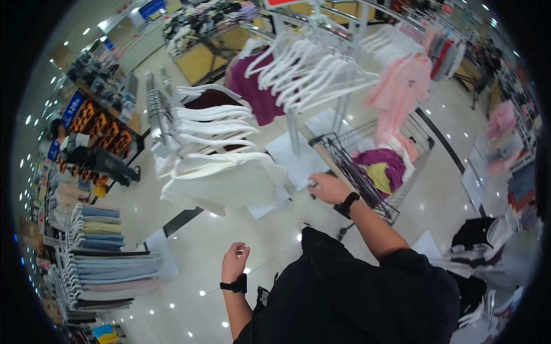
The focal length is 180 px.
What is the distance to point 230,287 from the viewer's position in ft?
1.420

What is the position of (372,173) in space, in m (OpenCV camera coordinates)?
(0.528, -0.023, 0.911)

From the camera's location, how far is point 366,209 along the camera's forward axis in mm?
427

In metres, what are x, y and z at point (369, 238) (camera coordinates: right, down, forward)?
(0.243, 0.166, 0.413)

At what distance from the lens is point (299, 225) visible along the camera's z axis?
1503mm

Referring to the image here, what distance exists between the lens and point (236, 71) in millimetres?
854

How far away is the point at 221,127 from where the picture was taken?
0.457 metres

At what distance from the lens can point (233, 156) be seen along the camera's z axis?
0.439 metres

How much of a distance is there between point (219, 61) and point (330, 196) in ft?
7.984

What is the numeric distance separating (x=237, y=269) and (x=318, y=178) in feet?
1.244

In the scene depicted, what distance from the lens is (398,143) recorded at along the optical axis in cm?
97.4

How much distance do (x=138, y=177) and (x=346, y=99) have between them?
270.8 centimetres

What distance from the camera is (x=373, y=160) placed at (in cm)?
88.2

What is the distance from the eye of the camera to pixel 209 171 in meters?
0.435

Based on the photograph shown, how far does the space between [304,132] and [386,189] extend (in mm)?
1069

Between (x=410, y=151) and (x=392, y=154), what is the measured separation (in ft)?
0.859

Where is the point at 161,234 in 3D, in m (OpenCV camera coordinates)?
(-1.360, 0.658, 1.610)
